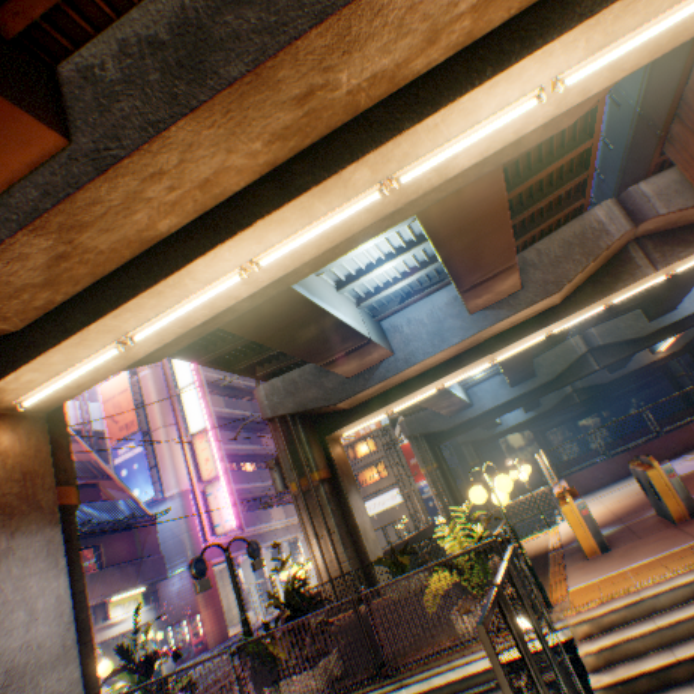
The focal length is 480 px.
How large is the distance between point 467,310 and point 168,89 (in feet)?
45.1

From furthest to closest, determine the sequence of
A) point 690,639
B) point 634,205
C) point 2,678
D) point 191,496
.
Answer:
point 191,496 > point 634,205 > point 2,678 > point 690,639

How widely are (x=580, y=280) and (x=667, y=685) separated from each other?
14572 millimetres

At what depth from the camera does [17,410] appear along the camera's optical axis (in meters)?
8.91

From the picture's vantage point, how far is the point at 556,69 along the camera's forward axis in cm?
590

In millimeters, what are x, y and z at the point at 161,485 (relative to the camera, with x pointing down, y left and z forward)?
(8873, 11893, 32285)

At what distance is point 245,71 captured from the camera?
5.24 meters

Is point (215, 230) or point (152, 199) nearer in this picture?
point (152, 199)

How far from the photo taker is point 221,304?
814 centimetres

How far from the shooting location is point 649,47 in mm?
6123

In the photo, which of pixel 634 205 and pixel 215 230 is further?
pixel 634 205

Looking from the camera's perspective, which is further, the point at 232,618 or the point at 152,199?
the point at 232,618

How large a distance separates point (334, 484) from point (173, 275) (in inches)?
586

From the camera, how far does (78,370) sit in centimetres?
827

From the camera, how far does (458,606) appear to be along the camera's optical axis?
741 cm

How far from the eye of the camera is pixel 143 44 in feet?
19.8

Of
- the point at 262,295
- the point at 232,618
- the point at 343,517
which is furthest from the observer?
the point at 232,618

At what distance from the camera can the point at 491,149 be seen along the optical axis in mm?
6933

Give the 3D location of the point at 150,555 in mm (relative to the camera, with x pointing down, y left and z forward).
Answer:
(10759, 10140, 26281)

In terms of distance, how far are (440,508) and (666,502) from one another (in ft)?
103

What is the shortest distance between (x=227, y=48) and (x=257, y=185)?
1.73 meters

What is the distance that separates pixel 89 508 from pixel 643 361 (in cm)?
5899

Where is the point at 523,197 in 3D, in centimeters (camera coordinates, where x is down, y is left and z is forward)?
(-478, -564, 1479)
